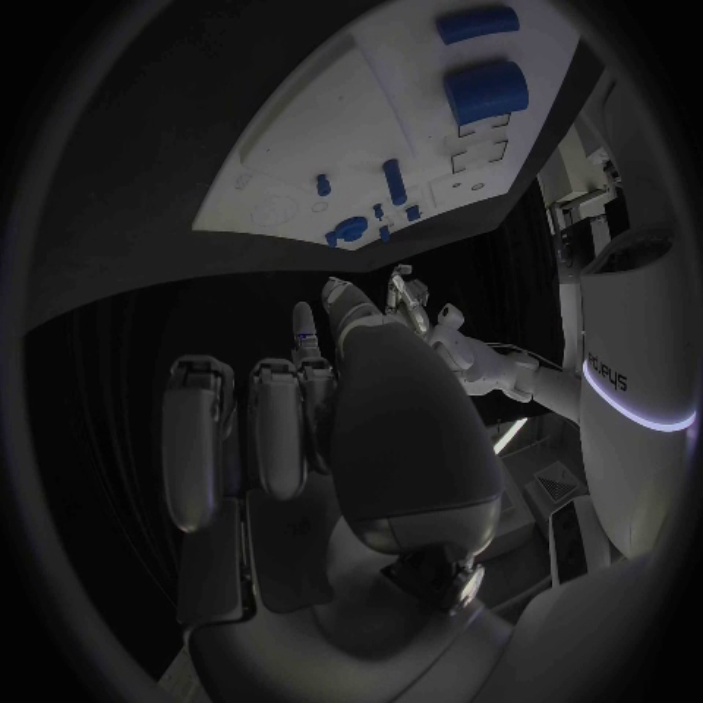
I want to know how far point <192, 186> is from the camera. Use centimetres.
12.4cm
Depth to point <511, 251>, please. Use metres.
1.008m
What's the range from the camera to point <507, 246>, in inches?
40.1in
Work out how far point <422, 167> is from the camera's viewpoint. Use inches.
7.8in
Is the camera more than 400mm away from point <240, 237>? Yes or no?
no
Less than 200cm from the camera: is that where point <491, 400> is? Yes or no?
yes
